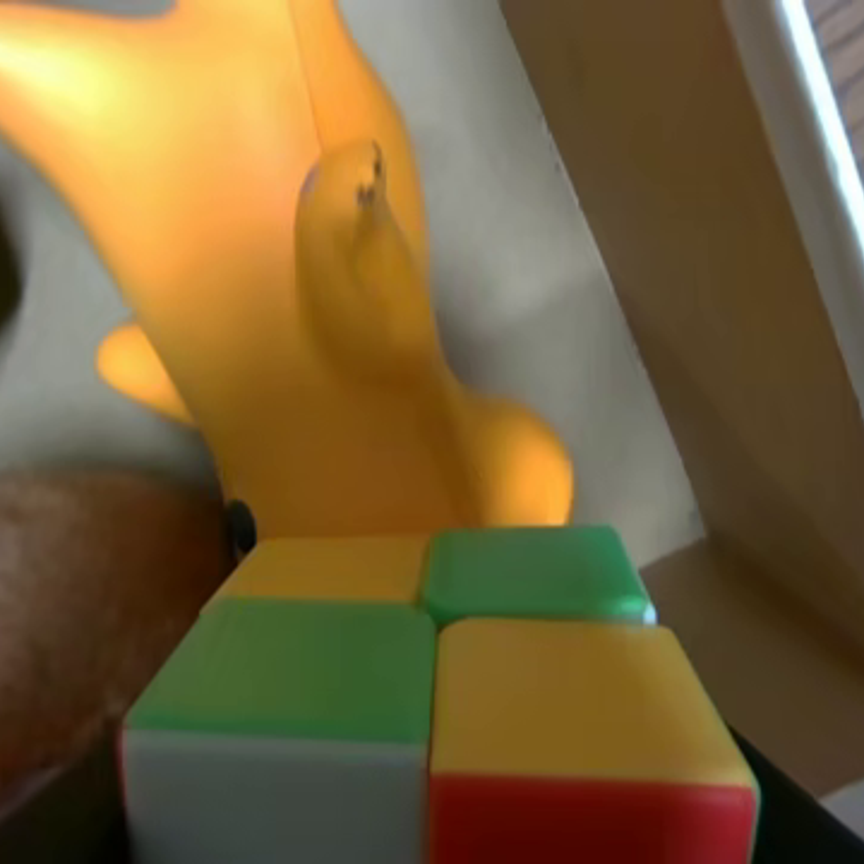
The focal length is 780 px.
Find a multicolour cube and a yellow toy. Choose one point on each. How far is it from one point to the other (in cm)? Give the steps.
Multicolour cube: pixel (421, 699), depth ≈ 6.9 cm
Yellow toy: pixel (198, 116), depth ≈ 11.4 cm
Offset in the image plane ≈ 7.8 cm
Depth offset = 11.4 - 6.9 = 4.5 cm
Distance = √(offset in the image plane² + depth offset²) = √(7.8² + 4.5²) = 9.0 cm
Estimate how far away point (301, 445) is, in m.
0.125
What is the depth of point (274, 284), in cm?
11.8
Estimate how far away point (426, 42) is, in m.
0.173
